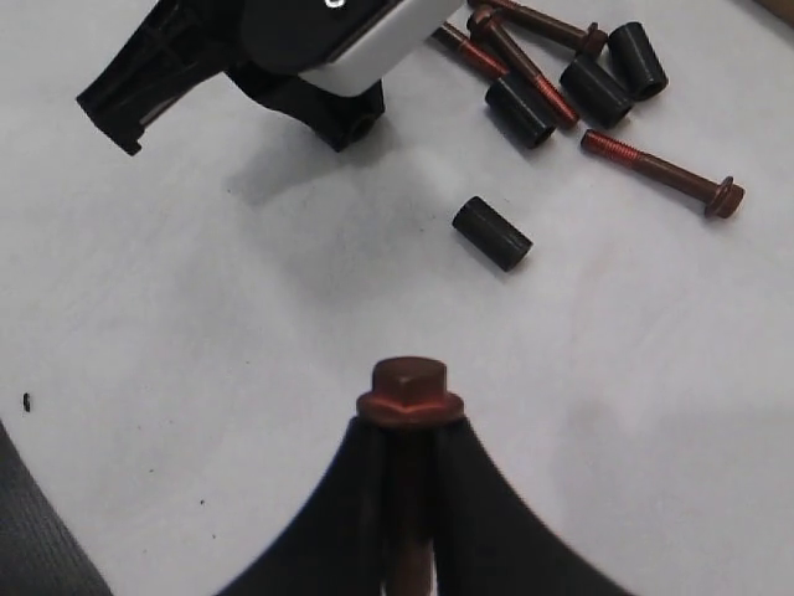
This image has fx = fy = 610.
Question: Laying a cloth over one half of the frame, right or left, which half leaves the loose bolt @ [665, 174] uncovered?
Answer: left

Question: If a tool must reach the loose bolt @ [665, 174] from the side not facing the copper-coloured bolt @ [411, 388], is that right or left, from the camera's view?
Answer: right

